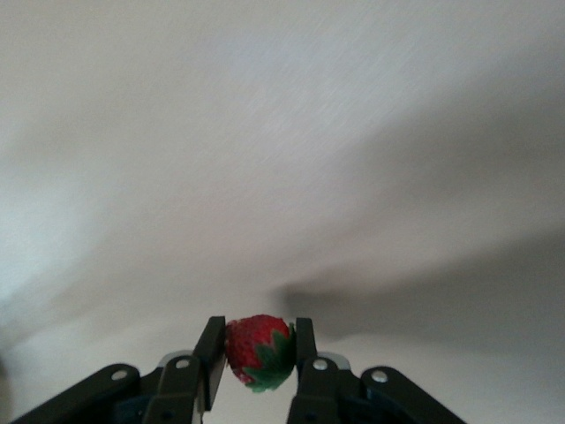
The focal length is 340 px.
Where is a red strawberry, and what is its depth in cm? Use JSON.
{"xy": [259, 352], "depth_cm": 13.8}
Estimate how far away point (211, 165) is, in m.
0.170
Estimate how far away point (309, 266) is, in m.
0.164
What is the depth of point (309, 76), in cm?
14.0
